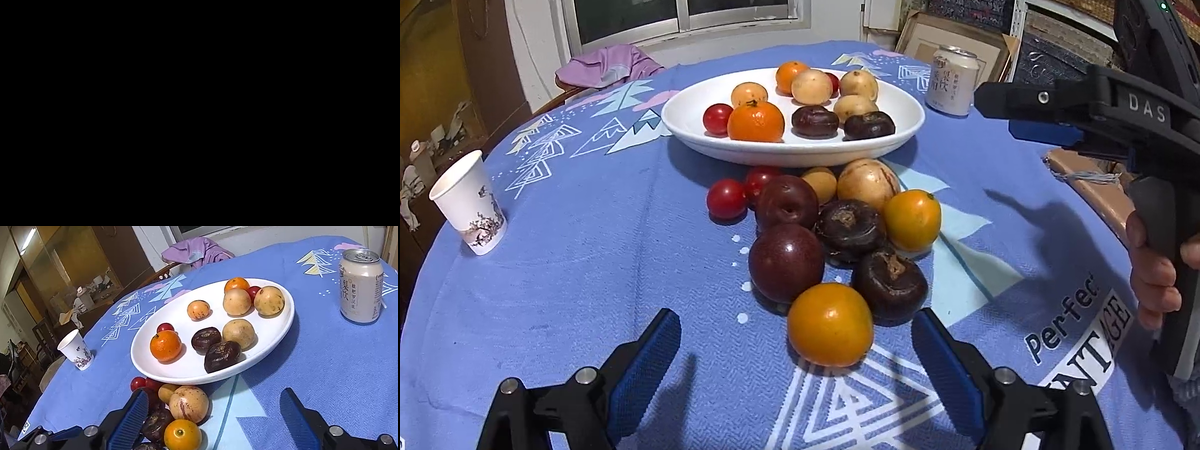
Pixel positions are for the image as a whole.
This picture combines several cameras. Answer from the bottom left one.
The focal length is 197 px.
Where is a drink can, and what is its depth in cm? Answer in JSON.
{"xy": [361, 287], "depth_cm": 18.4}
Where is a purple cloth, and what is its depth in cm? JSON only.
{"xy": [195, 250], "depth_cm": 108.4}
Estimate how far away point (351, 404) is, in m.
0.149
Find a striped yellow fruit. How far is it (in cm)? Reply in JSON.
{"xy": [188, 403], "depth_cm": 19.3}
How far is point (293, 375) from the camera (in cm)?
20.7
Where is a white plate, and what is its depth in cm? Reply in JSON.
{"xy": [147, 364], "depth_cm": 26.9}
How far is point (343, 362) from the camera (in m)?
0.189
